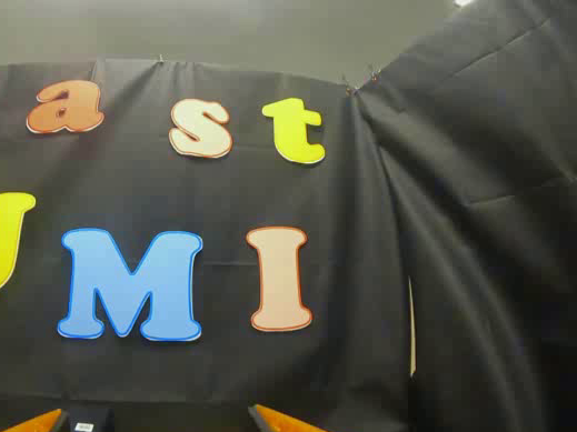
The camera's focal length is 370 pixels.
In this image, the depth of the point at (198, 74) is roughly 112.0 cm.
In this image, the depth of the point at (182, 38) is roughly 234.3 cm.
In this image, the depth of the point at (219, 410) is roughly 70.4 cm.
